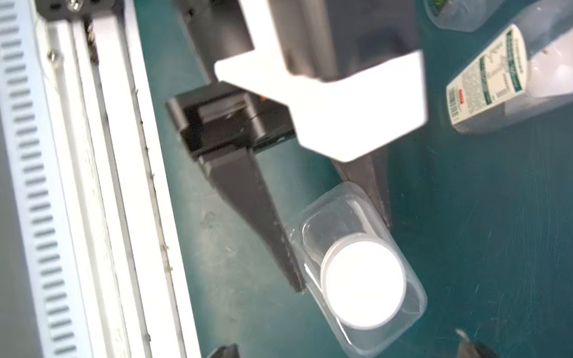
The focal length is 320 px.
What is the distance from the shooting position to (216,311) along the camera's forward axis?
315 millimetres

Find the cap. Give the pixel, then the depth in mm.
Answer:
(363, 285), 136 mm

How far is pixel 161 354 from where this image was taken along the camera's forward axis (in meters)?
0.32

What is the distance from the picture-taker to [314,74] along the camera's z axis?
0.265ft

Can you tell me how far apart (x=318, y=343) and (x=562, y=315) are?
0.835 ft

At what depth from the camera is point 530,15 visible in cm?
18.2

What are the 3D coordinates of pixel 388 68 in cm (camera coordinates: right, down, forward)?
(2.7, -2.7, 8.0)

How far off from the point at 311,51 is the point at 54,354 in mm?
369

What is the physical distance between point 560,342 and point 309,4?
0.40 m

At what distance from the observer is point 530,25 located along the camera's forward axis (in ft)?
0.58

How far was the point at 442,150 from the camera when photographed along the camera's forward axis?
0.994 ft

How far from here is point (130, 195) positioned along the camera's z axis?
0.33m

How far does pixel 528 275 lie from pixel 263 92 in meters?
0.33

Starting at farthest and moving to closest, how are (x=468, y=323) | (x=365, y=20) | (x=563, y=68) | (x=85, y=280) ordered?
1. (x=85, y=280)
2. (x=468, y=323)
3. (x=563, y=68)
4. (x=365, y=20)

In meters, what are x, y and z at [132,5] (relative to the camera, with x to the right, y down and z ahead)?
(-0.145, -0.157, 0.345)

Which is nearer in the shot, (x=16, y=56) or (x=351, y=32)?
(x=351, y=32)

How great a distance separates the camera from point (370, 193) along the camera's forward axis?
0.18m

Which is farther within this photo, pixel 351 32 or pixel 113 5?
pixel 113 5
